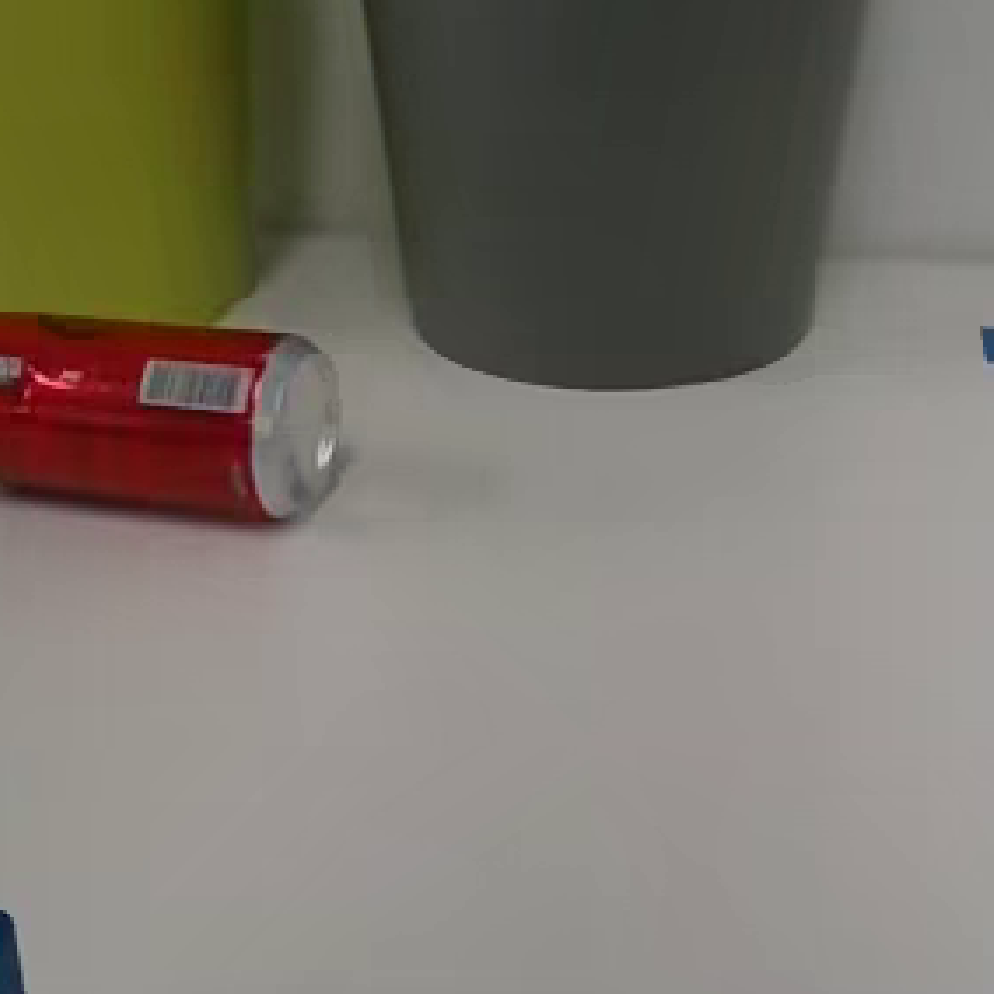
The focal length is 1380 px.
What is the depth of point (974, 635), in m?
0.345
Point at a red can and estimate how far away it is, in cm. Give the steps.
Position in the image: (229, 421)
Edges: (131, 502), (146, 324)
Apparent size = sqrt((146 - 131)^2 + (502 - 324)^2) = 179 px
Actual size ≈ 5.1 cm
Distance = focal length * actual size / apparent size = 1380 * 5.1 / 179 = 39.3 cm
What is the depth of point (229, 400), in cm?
36.9
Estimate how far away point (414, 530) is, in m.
0.395
